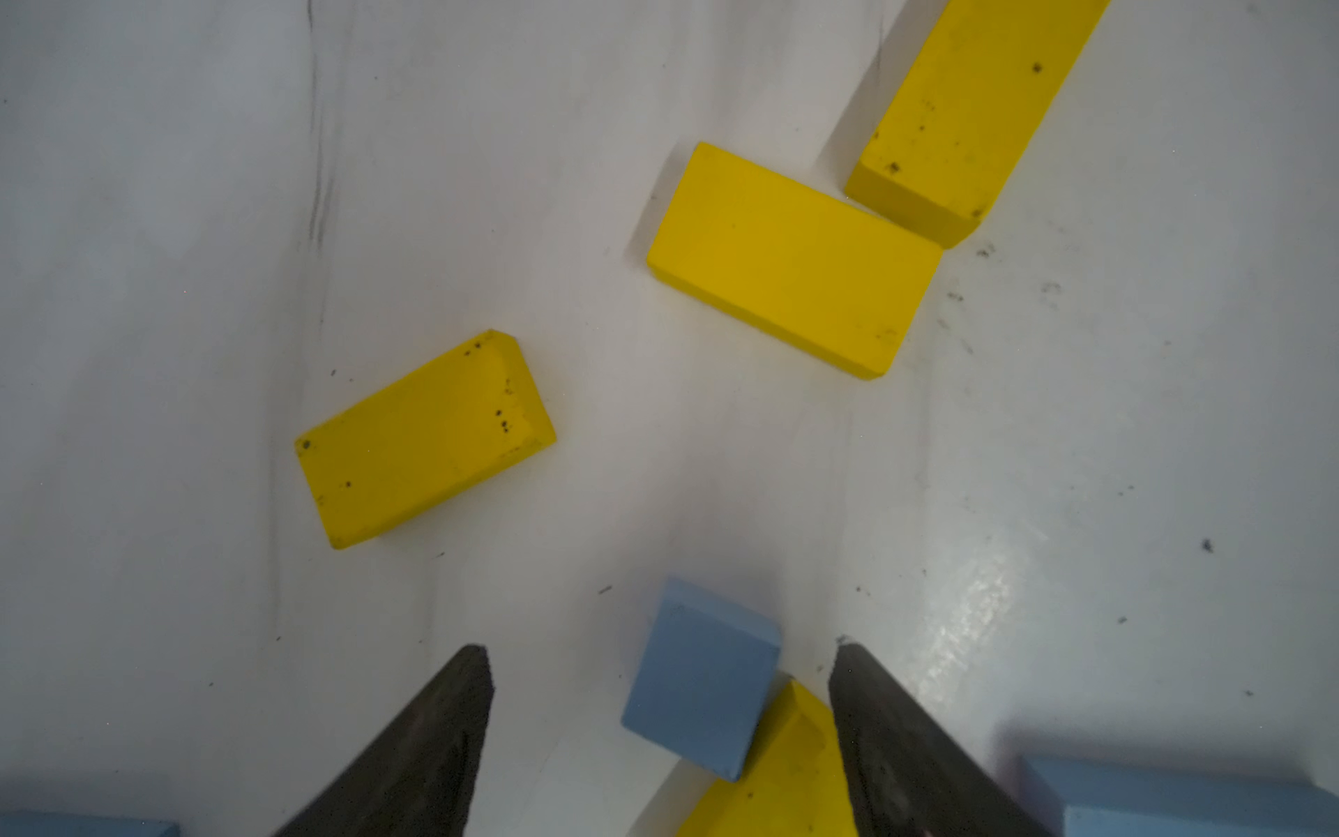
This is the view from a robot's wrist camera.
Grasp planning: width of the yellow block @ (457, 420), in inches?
Roughly 1.2 in
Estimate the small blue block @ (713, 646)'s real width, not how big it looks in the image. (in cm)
Roughly 2.9 cm
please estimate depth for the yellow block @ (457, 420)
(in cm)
Roughly 11.4 cm
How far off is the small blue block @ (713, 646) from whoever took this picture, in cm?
Roughly 10.7 cm
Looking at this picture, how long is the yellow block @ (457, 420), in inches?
Roughly 2.4 in
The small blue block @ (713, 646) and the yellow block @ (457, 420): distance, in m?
Roughly 0.078 m
